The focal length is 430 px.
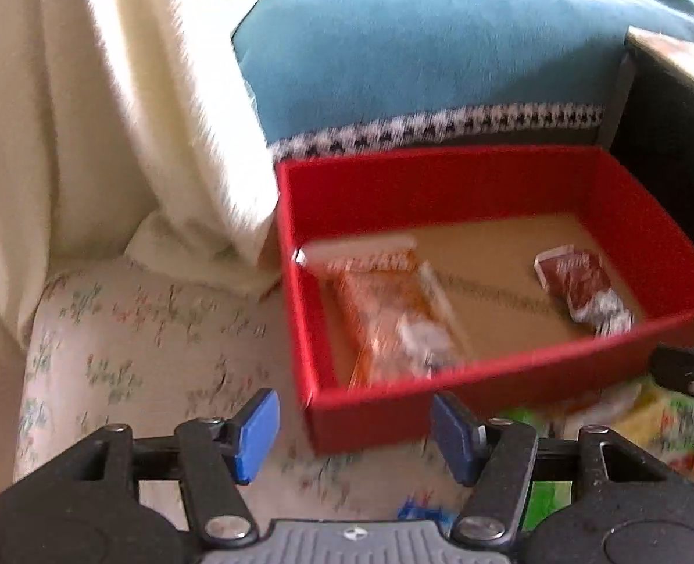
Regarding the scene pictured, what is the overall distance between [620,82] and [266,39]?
32.2 cm

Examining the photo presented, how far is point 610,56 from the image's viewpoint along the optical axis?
30.1cm

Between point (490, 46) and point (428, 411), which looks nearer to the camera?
point (428, 411)

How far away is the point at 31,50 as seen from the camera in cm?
18.4

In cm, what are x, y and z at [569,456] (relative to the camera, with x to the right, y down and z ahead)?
(5.1, 4.0, 8.4)

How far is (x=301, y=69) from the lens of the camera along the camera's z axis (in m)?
0.26

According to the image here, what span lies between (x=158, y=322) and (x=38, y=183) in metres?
0.14

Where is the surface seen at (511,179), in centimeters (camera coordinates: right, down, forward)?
(13.3, -8.4, 32.8)

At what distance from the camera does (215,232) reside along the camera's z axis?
275 mm

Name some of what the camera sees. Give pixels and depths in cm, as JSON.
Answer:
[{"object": "red box", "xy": [502, 372], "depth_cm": 18.2}, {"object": "floral cloth", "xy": [136, 349], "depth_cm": 26.9}, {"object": "cream blanket", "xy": [78, 70], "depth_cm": 19.9}, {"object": "dark red-brown packet", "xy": [580, 285], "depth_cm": 28.1}, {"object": "orange snack packet", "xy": [392, 314], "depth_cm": 25.8}]

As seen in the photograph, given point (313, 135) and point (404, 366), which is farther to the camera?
point (313, 135)

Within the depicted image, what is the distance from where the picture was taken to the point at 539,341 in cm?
26.7

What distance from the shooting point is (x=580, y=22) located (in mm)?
288

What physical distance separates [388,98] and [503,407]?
0.21 meters

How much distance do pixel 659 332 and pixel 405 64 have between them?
236 millimetres

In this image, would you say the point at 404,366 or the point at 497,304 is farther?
the point at 497,304

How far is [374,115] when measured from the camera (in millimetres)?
286

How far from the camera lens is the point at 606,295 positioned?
0.27 m
